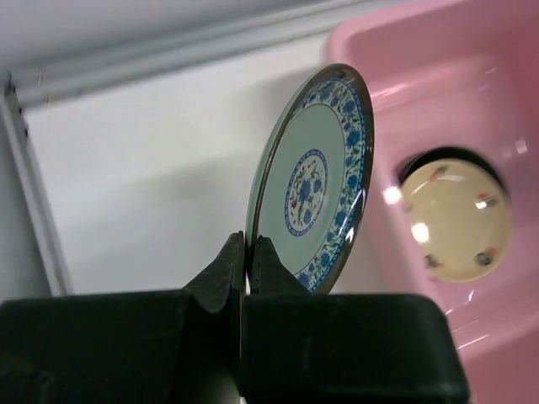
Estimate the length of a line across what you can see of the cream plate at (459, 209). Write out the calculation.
Physical size ≈ 15.2 cm
Opposite edges: (446, 159), (476, 279)
Size in pixels = √((476 - 446)² + (279 - 159)²) = 124 px
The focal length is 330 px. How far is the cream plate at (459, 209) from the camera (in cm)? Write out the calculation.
Distance = focal length × physical size / size in pixels = 330 × 15.2 / 124 = 40.5 cm
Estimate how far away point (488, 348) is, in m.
0.420
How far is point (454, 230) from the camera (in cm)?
40.9
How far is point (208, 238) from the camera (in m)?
0.411
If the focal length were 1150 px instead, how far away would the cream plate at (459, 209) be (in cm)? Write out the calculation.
Distance = focal length × physical size / size in pixels = 1150 × 15.2 / 124 = 141.0 cm
